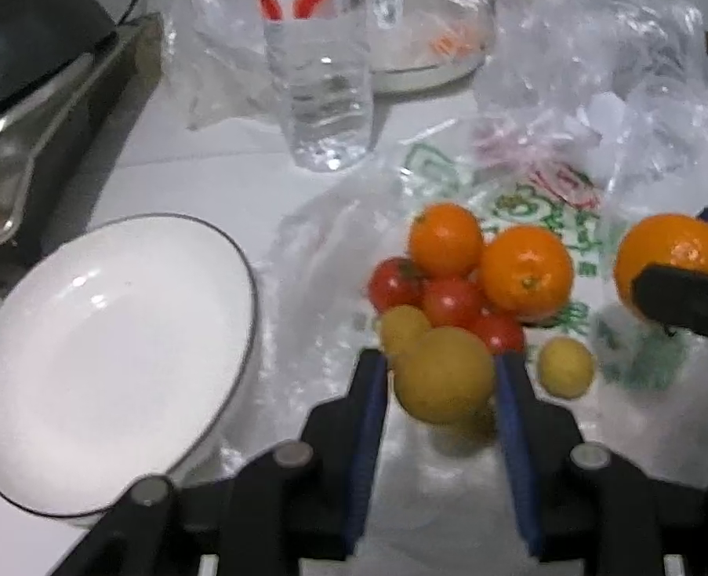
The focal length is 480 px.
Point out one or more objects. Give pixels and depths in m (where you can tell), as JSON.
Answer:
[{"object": "empty white plate", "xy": [108, 359], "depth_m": 0.229}, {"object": "held orange", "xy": [674, 253], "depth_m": 0.125}, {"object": "small tan longan", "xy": [443, 375], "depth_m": 0.110}, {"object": "water bottle", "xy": [316, 30]}]

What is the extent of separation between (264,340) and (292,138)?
0.186m

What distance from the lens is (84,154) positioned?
40.7 cm

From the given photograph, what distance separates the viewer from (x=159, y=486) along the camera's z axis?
7.4 cm

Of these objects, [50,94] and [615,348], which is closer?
[615,348]

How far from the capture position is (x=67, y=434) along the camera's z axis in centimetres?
19.9

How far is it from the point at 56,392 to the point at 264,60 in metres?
0.283

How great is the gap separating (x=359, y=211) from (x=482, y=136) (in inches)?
3.63

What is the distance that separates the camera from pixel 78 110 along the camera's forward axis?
344 millimetres

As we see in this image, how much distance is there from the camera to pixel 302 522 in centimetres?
7.2

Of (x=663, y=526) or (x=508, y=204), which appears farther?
(x=508, y=204)

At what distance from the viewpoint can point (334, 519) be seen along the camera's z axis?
0.236ft

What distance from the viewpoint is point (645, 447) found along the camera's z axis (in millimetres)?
163

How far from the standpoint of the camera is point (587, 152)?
0.788 ft

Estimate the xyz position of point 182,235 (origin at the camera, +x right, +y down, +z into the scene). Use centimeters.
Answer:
(-9.7, -2.8, 25.7)

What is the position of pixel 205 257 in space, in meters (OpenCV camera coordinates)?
(-0.079, -0.015, 0.248)

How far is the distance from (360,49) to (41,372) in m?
0.274

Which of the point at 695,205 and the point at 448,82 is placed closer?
the point at 695,205
